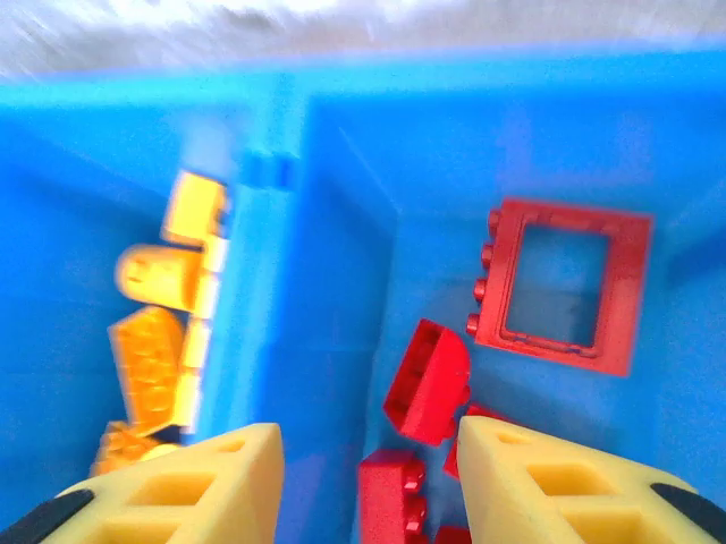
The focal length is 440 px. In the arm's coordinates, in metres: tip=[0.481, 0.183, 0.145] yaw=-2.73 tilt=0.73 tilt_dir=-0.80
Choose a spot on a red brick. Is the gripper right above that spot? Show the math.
Red brick: at (429, 380)
Going straight down, the gripper lands at: (437, 408)
Gap right in the image ≈ -0.002 m
Gap up in the image ≈ 0.012 m
Image right, in the arm's axes = (cos(yaw), sin(yaw)) = (cos(-2.73), sin(-2.73)) = (-0.916, -0.400)
Image up, in the arm's axes = (-sin(yaw), cos(yaw)) = (0.400, -0.916)
Move = gap right × image right + gap up × image up = -0.002 × (-0.916, -0.400) + 0.012 × (0.400, -0.916) = (0.007, -0.010) m
Target = tip + move = (0.481, 0.183) + (0.007, -0.010) = (0.488, 0.173) m
Length of the move = √(0.007² + (-0.010)²) = 0.012 m
Lined up (within 0.02 m)? 0.012 < 0.02, so yes
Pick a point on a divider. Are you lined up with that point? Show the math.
Divider: at (255, 306)
Going straight down, the gripper lands at: (437, 408)
Gap right in the image ≈ -0.038 m
Gap up in the image ≈ 0.033 m
Image right, in the arm's axes = (cos(yaw), sin(yaw)) = (cos(-2.73), sin(-2.73)) = (-0.916, -0.400)
Image up, in the arm's axes = (-sin(yaw), cos(yaw)) = (0.400, -0.916)
Move = gap right × image right + gap up × image up = -0.038 × (-0.916, -0.400) + 0.033 × (0.400, -0.916) = (0.048, -0.015) m
Target = tip + move = (0.481, 0.183) + (0.048, -0.015) = (0.529, 0.168) m
Length of the move = √(0.048² + (-0.015)²) = 0.050 m
Lined up (within 0.02 m)? 0.050 ≥ 0.02, so no
